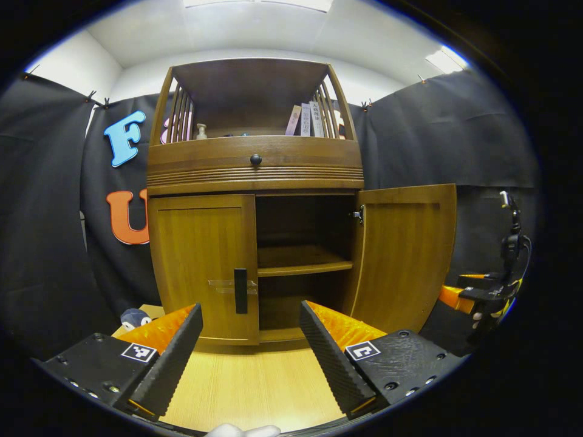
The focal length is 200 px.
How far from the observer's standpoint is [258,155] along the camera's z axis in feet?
1.289

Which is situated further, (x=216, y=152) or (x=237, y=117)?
(x=237, y=117)

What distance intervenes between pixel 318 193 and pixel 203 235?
0.286 metres

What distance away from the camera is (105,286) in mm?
579

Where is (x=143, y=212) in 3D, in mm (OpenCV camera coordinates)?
(-649, -32, 678)

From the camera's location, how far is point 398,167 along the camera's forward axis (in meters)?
1.001

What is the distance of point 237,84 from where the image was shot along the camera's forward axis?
553 millimetres

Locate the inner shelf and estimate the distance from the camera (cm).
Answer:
(303, 262), 49.4 cm

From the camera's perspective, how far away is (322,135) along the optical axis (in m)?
0.634

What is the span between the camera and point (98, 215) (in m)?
0.565

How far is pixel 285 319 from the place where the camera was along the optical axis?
0.590 meters

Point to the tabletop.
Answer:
(251, 388)

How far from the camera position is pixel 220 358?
1.444ft

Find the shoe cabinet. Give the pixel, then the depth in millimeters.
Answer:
(254,164), 399 millimeters

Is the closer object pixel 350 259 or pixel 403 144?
pixel 350 259

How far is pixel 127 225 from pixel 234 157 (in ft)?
2.257

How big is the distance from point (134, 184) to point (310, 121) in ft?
2.654

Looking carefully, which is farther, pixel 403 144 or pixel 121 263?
pixel 403 144

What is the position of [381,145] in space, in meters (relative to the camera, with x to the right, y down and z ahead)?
(0.604, -0.524, 1.081)

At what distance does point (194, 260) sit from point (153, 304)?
68.6cm
